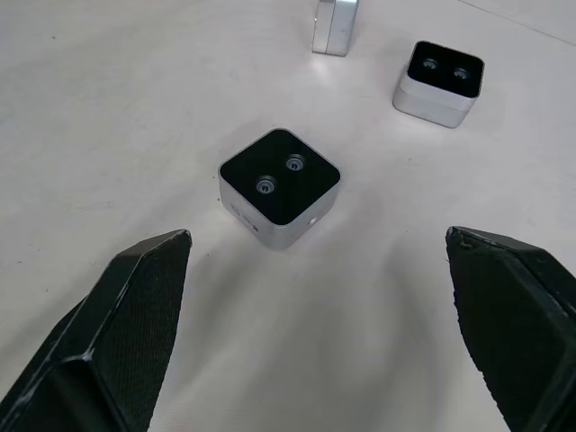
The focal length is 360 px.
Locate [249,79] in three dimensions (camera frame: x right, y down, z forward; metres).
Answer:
(-0.019, -0.083, 0.219)

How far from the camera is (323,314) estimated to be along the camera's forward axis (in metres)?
0.145

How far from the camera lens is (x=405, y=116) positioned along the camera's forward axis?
21.2 cm

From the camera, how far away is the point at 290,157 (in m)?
0.161

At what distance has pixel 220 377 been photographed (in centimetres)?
13.0

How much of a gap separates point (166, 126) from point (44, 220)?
0.075 m

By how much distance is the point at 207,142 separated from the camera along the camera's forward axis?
0.189 metres

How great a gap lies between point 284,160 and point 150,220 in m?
0.067

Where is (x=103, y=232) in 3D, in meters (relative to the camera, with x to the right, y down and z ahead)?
(-0.079, 0.008, 0.157)

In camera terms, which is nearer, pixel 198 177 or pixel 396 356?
pixel 396 356

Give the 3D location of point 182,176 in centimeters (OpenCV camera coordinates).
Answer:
(-4.9, -1.9, 17.6)

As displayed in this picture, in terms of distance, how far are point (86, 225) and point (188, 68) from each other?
0.117 m

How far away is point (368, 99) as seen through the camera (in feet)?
0.711

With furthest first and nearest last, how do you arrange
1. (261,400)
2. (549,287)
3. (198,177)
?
(198,177)
(261,400)
(549,287)

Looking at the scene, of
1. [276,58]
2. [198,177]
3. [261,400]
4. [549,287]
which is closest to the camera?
[549,287]

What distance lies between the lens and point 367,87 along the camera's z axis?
0.728 ft

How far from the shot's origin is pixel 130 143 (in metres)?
0.185

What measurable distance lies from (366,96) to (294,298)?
5.38 inches

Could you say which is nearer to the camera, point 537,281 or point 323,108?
point 537,281

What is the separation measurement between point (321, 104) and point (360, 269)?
106 mm

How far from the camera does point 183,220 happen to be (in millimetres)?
164

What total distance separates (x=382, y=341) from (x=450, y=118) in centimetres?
13.7
